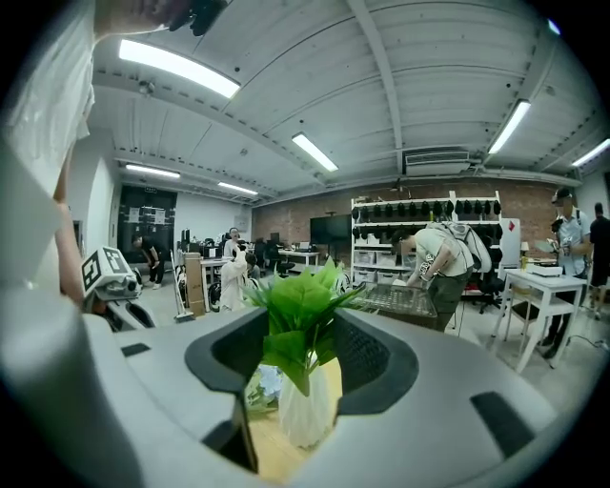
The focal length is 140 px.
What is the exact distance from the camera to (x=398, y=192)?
2615 millimetres

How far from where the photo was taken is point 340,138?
2233 mm

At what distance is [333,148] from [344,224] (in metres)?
1.717

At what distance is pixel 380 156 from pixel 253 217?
513.5 cm

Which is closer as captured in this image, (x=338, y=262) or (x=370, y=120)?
(x=370, y=120)

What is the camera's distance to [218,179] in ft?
11.272

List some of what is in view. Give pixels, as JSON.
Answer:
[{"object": "vase", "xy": [308, 415]}, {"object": "green leaves", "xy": [297, 308]}]

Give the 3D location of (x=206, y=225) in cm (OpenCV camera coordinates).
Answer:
(-340.0, -51.1, 449.9)

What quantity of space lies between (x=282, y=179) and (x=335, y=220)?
206.0 centimetres

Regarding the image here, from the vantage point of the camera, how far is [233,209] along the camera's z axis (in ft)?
17.272

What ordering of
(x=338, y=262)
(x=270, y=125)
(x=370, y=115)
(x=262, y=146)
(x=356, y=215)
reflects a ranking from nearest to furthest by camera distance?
(x=370, y=115) < (x=270, y=125) < (x=262, y=146) < (x=356, y=215) < (x=338, y=262)

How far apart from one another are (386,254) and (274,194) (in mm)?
4065

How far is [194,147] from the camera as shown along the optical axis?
2177 millimetres

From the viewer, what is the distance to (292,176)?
3.935 meters

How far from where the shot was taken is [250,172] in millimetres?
3619

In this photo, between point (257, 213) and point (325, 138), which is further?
point (257, 213)

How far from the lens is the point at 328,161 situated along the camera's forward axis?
7.957 ft

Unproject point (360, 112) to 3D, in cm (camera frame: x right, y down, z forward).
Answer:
(82.7, -182.2, 157.9)
